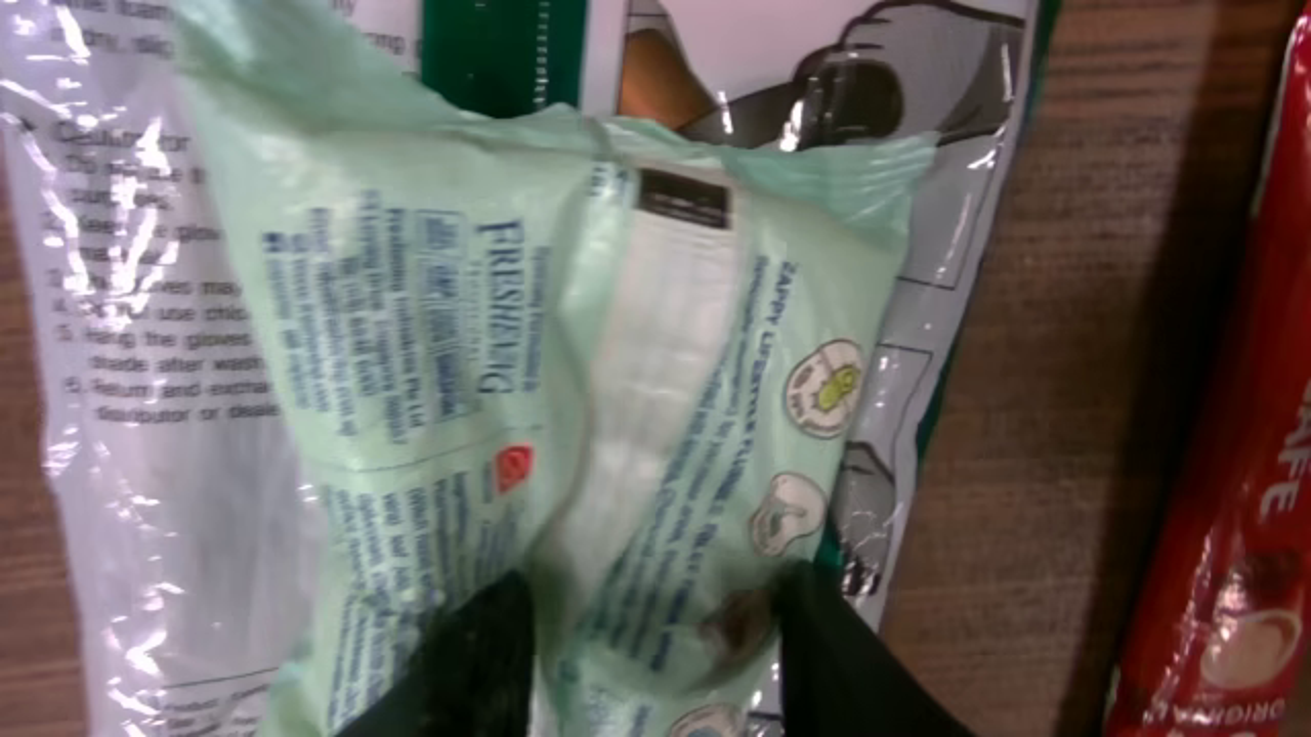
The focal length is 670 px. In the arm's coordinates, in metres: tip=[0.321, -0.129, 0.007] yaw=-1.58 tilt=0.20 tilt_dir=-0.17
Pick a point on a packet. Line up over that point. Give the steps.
Packet: pixel (1213, 654)
Going straight down, the gripper lands at: (649, 604)
Offset right in the image ≈ 0.098 m
Offset up in the image ≈ -0.018 m
Image right, in the arm's axes = (cos(yaw), sin(yaw)) = (cos(-1.58), sin(-1.58)) = (-0.009, -1.000)
Image up, in the arm's axes = (-sin(yaw), cos(yaw)) = (1.000, -0.009)
Move = offset right × image right + offset up × image up = 0.098 × (-0.009, -1.000) + (-0.018) × (1.000, -0.009) = (-0.019, -0.098) m
Goal = tip + move = (0.321, -0.129) + (-0.019, -0.098) = (0.302, -0.227) m
Length of the move = √((-0.019)² + (-0.098)²) = 0.100 m
Lined up to begin with (within 0.02 m)? 0.100 ≥ 0.02, so no
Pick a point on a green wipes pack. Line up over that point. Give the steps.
Green wipes pack: pixel (566, 295)
Going straight down, the gripper lands at: (649, 604)
Offset right in the image ≈ -0.010 m
Offset up in the image ≈ 0.045 m
Image right, in the arm's axes = (cos(yaw), sin(yaw)) = (cos(-1.58), sin(-1.58)) = (-0.009, -1.000)
Image up, in the arm's axes = (-sin(yaw), cos(yaw)) = (1.000, -0.009)
Move = offset right × image right + offset up × image up = -0.010 × (-0.009, -1.000) + 0.045 × (1.000, -0.009) = (0.045, 0.010) m
Goal = tip + move = (0.321, -0.129) + (0.045, 0.010) = (0.366, -0.119) m
Length of the move = √(0.045² + 0.010²) = 0.046 m
Lined up to begin with (within 0.02 m)? 0.046 ≥ 0.02, so no
